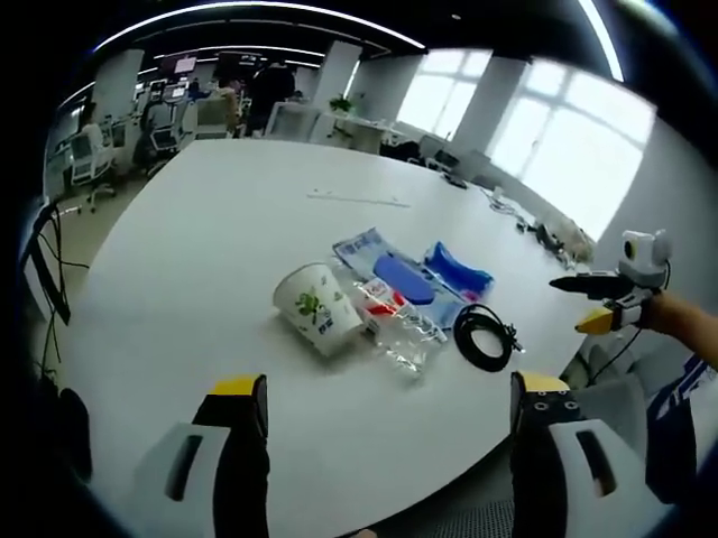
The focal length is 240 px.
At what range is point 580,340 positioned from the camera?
0.455m

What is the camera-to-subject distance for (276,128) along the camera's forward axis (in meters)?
1.494

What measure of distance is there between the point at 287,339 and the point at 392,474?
17.7cm

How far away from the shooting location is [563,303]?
58.2cm

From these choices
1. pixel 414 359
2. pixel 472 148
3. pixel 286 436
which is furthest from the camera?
pixel 472 148

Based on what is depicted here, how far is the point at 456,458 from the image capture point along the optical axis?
0.611 ft

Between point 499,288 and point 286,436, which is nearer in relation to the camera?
point 286,436

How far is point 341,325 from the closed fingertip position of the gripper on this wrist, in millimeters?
96

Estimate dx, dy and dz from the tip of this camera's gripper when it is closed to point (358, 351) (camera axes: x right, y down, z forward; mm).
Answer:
(-25, 35, 136)

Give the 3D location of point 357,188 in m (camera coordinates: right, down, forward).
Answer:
(-0.072, -0.247, 0.638)

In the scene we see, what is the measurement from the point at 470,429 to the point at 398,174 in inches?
36.52

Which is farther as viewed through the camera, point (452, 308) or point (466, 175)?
point (466, 175)

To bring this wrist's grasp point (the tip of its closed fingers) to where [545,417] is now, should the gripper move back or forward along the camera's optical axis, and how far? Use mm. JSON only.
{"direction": "back", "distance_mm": 64}

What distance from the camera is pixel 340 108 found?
2.888 m

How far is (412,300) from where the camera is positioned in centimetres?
33.8

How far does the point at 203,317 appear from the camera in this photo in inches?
8.30

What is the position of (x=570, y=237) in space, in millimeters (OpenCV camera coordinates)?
(1235, -259, 1191)

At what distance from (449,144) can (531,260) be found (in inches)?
115.54

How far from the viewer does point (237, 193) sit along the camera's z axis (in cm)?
42.6

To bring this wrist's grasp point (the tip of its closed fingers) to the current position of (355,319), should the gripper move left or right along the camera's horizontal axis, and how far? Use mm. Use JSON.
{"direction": "left", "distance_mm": 24}

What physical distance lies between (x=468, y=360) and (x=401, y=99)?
16.342 ft

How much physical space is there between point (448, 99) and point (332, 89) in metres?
2.842

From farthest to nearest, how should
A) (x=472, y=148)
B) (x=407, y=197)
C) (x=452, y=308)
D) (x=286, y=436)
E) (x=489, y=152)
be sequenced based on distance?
1. (x=472, y=148)
2. (x=489, y=152)
3. (x=407, y=197)
4. (x=452, y=308)
5. (x=286, y=436)

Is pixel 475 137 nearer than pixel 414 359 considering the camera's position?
No

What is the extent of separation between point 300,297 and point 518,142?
9.653 feet

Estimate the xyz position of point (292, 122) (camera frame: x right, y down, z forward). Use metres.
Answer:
(-0.733, -1.246, 1.531)

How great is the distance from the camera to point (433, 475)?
167mm
